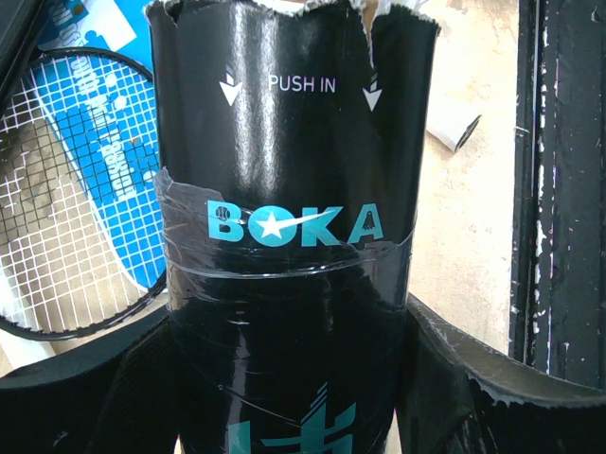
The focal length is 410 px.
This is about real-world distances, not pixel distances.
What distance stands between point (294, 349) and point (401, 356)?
23 mm

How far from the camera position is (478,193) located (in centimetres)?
28.7

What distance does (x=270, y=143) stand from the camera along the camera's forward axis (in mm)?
72

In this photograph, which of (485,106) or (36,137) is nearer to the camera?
(485,106)

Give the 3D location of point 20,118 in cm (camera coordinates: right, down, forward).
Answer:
(-22.8, -8.7, 33.9)

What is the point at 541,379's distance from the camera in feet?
0.226

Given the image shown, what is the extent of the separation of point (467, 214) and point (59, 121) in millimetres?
328

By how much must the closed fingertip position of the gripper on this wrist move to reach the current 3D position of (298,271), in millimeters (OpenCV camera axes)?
(-1, -18, -69)

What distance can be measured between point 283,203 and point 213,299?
2.5 cm

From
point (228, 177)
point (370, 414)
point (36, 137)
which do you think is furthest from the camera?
point (36, 137)

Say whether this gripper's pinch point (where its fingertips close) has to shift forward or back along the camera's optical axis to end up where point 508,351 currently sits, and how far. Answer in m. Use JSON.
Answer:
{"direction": "forward", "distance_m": 0.115}

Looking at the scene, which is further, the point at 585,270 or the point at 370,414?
the point at 585,270

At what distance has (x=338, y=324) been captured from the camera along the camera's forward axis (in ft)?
0.278

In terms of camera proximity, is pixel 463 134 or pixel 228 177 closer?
pixel 228 177

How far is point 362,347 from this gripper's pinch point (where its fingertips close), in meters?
0.060

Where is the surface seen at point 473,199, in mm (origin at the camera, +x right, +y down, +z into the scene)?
(123, -20, 287)

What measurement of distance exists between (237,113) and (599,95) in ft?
1.035

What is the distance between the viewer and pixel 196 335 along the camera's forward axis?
8.9 cm

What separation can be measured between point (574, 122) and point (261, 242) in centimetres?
29.7

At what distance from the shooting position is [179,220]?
0.272ft

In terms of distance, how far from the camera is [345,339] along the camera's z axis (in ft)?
0.284

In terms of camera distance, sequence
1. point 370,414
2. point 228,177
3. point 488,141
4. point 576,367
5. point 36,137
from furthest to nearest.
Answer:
point 36,137, point 488,141, point 576,367, point 370,414, point 228,177

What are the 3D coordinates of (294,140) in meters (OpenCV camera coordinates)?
(-0.002, -0.015, 0.072)

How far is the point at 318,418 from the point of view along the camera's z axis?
0.091 m

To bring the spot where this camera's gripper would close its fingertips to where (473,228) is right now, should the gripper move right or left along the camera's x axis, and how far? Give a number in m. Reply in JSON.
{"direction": "right", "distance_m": 0.122}

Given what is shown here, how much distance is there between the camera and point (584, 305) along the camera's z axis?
0.834 ft

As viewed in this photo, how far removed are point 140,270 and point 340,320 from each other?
0.252 m
